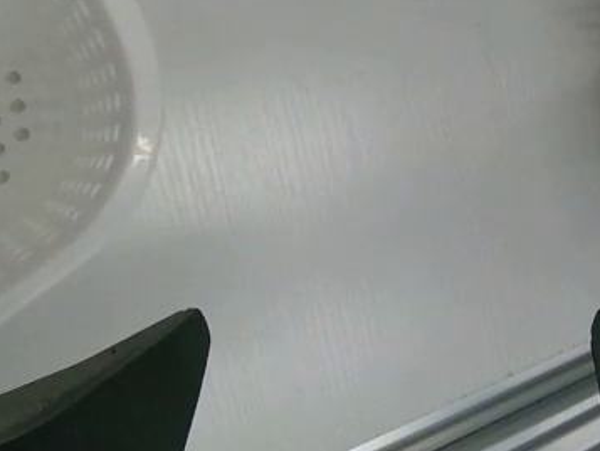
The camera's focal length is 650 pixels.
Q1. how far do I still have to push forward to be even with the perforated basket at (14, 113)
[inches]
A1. Around 6.1 in

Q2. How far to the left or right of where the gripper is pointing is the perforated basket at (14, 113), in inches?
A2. Left: 6.6 in

